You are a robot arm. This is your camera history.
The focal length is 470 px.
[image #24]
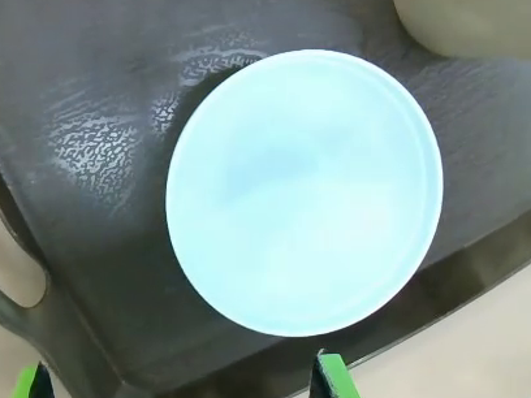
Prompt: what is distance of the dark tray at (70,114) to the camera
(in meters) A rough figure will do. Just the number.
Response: 0.20

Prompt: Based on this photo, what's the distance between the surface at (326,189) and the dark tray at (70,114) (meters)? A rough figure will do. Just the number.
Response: 0.12

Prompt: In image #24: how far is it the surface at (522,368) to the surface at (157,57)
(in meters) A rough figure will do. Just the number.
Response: 0.34

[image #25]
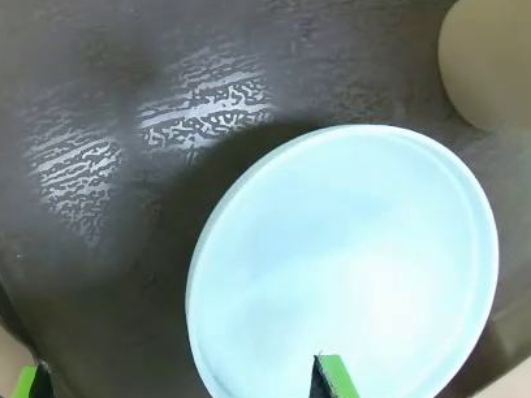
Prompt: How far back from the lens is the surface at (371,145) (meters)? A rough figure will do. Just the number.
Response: 0.14

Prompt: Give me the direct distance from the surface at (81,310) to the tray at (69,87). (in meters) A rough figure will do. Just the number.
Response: 0.09

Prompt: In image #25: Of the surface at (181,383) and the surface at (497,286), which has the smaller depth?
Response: surface at (181,383)

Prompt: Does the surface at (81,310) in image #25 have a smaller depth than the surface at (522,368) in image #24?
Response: Yes

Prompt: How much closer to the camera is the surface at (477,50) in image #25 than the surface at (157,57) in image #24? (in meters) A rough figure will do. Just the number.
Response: 0.03

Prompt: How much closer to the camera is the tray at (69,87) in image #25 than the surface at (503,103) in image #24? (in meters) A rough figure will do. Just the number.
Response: 0.10

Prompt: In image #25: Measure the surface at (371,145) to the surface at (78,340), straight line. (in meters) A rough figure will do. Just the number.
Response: 0.14

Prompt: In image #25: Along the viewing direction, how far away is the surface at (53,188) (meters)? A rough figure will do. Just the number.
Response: 0.16

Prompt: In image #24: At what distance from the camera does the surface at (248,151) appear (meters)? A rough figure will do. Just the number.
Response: 0.17

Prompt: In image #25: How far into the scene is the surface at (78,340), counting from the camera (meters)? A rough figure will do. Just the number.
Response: 0.18

